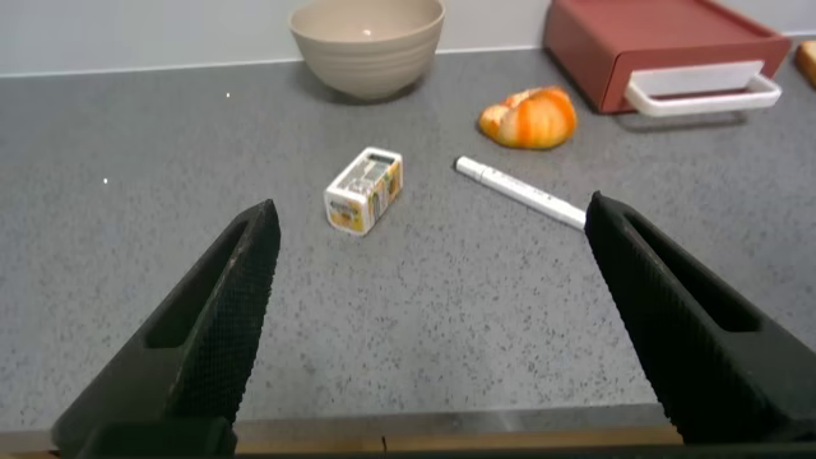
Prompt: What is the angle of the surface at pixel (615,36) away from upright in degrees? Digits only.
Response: 88

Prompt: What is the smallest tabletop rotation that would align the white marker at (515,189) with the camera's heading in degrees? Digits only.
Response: 46

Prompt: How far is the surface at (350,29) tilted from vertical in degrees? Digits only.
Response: 35

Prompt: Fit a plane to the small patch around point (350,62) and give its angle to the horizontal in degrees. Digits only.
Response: 76

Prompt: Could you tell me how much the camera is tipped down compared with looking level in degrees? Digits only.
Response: 45

